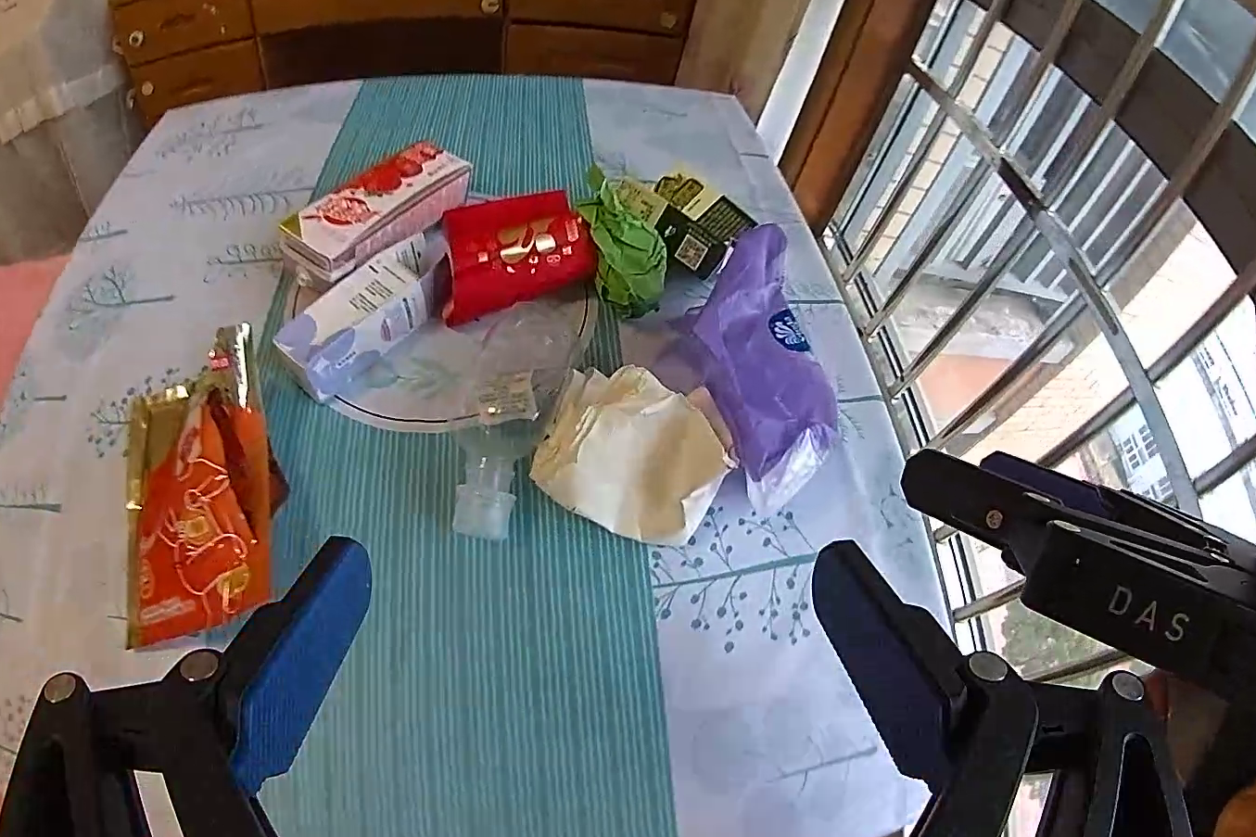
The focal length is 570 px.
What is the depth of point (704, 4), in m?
0.809
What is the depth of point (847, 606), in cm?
9.3
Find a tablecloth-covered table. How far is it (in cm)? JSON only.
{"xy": [798, 778], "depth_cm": 22.9}
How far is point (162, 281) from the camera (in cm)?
34.4
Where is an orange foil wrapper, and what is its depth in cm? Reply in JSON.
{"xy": [196, 500], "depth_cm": 23.0}
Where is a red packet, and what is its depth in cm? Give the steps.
Position in the image: (520, 254)
Edge pixels: (448, 270), (587, 222)
Size in the image = √((587 − 448)² + (270 − 222)²) = 147 px
Real size ≈ 8.9 cm
Distance from the camera = focal length × real size ÷ size in the image = 570 × 8.9 ÷ 147 = 34.5 cm
